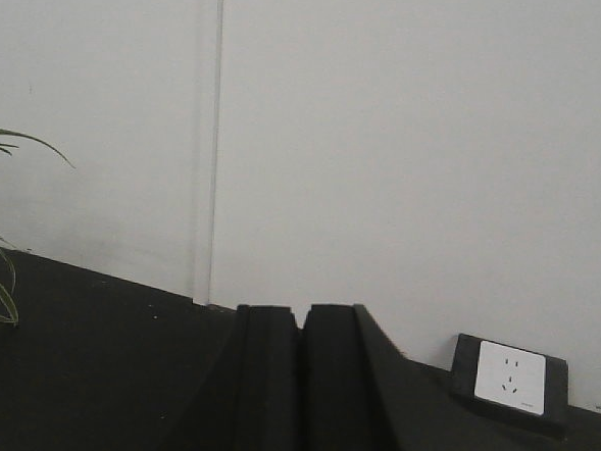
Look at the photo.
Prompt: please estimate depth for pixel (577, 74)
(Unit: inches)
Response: around 24.6 inches

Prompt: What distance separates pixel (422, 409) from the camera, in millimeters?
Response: around 78 millimeters

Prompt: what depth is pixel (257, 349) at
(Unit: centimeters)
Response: around 9.6 centimeters

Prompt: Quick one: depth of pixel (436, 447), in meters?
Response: around 0.068 meters

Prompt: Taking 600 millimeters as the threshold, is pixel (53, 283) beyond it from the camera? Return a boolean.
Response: true

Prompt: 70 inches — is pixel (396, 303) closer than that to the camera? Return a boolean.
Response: true

